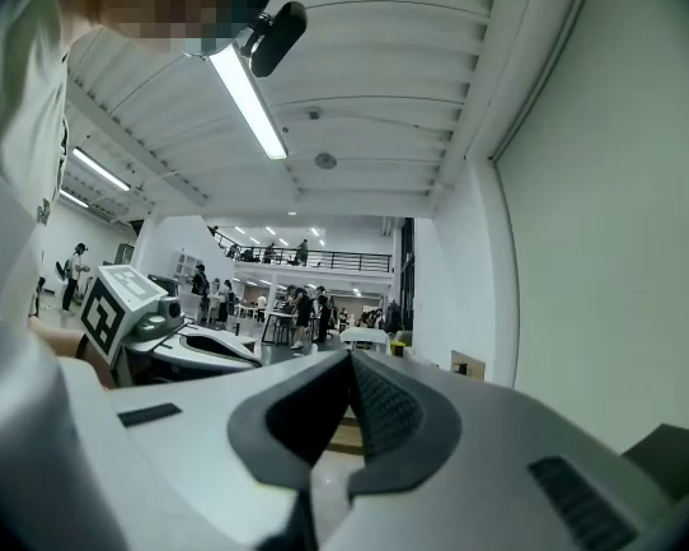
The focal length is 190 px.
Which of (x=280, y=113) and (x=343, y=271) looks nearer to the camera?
(x=280, y=113)

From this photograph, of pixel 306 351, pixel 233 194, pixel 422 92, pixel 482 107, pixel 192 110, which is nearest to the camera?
pixel 482 107

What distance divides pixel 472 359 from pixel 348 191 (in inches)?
98.07

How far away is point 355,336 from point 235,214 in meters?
2.799

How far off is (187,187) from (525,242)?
4419 mm

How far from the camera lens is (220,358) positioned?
6.70 inches

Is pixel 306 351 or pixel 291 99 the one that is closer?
pixel 291 99

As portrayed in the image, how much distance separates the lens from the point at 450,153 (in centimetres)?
156.0

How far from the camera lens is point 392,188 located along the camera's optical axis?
245.0cm

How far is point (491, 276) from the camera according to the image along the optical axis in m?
1.140

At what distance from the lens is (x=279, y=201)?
8.998ft

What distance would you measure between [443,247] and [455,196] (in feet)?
2.112

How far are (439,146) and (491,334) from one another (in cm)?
182.1

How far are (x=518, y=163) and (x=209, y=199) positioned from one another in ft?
14.122

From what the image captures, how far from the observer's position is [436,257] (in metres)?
2.393

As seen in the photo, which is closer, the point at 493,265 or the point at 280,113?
the point at 493,265

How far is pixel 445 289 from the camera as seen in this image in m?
2.023

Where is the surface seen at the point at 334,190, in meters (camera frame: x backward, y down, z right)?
(-2.642, -1.243, -0.144)

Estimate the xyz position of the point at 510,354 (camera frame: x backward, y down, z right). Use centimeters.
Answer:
(-98.3, 53.9, 106.7)

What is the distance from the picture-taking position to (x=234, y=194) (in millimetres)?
2813

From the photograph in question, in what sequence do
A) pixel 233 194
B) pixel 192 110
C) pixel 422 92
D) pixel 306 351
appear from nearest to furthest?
pixel 422 92, pixel 192 110, pixel 233 194, pixel 306 351

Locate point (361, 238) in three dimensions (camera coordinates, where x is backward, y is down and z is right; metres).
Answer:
(-4.702, -0.915, 0.427)

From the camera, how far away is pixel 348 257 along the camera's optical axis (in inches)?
184.43
